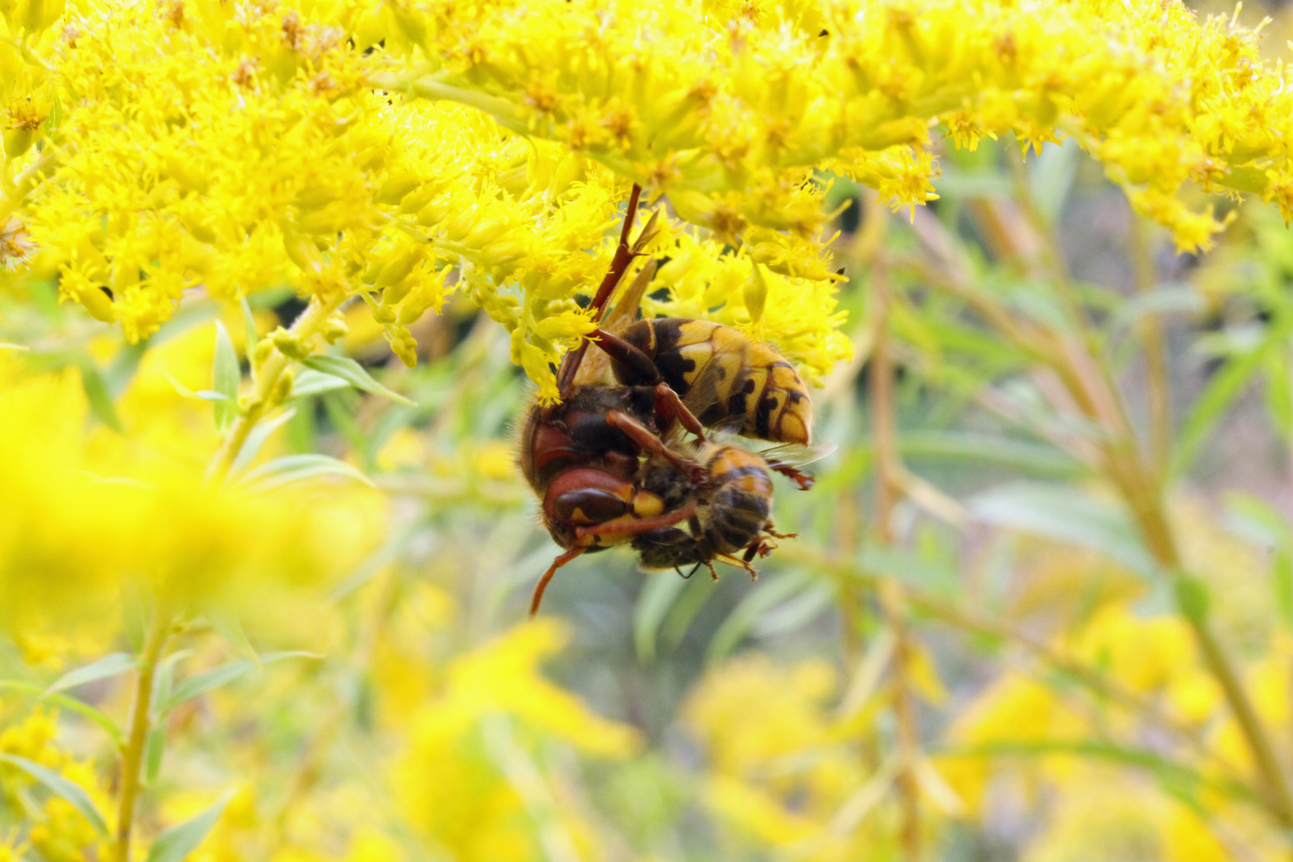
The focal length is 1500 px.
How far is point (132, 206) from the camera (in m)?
0.115
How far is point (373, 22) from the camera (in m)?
0.116
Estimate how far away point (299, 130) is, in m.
0.114
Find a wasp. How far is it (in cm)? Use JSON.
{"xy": [605, 437], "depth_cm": 13.5}
